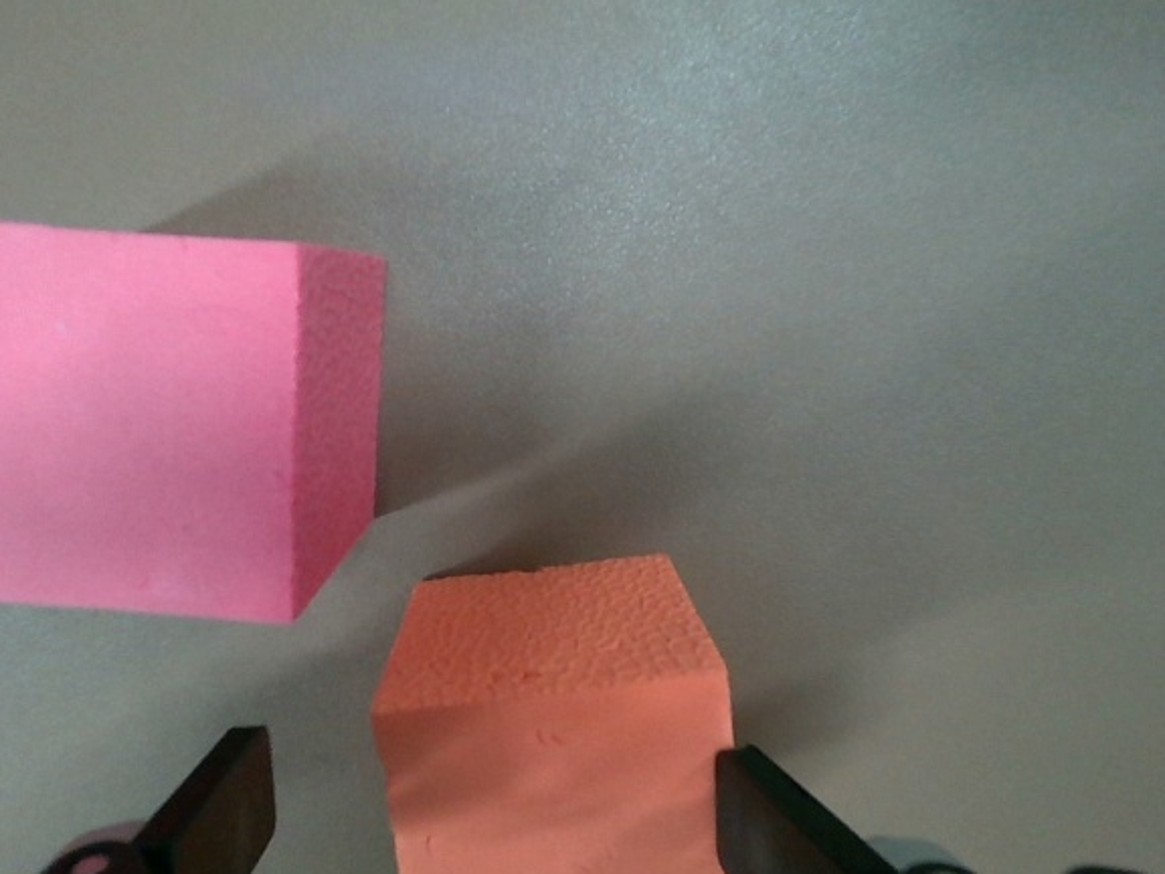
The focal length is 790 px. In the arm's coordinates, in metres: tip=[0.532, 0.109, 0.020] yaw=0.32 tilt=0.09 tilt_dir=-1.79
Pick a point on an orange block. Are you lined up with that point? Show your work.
Orange block: pixel (553, 729)
Where the gripper would land: (503, 733)
Gap right in the image ≈ 0.013 m
Gap up in the image ≈ 0.019 m
Image right, in the arm's axes = (cos(yaw), sin(yaw)) = (cos(0.32), sin(0.32)) = (0.949, 0.315)
Image up, in the arm's axes = (-sin(yaw), cos(yaw)) = (-0.315, 0.949)
Move = gap right × image right + gap up × image up = 0.013 × (0.949, 0.315) + 0.019 × (-0.315, 0.949) = (0.006, 0.022) m
New position = tip + move = (0.532, 0.109) + (0.006, 0.022) = (0.538, 0.131) m
Length of the move = √(0.006² + 0.022²) = 0.023 m
Lined up (within 0.02 m)? 0.023 ≥ 0.02, so no
